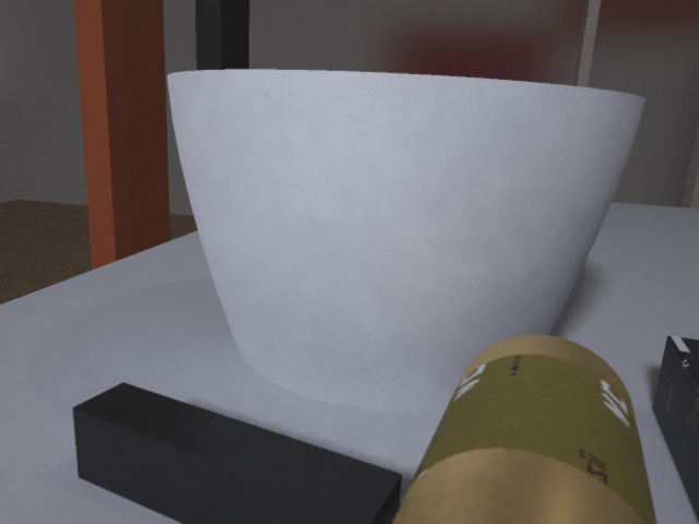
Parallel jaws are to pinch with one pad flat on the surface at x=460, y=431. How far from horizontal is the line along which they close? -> 51 deg
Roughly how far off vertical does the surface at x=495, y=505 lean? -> 60 deg
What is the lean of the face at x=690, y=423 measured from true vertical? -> 0 deg
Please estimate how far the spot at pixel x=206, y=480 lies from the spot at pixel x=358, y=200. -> 3 in
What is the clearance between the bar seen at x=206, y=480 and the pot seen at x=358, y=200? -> 2 in
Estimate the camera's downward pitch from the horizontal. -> 15 deg
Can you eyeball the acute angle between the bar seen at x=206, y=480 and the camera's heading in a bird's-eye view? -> 65 deg
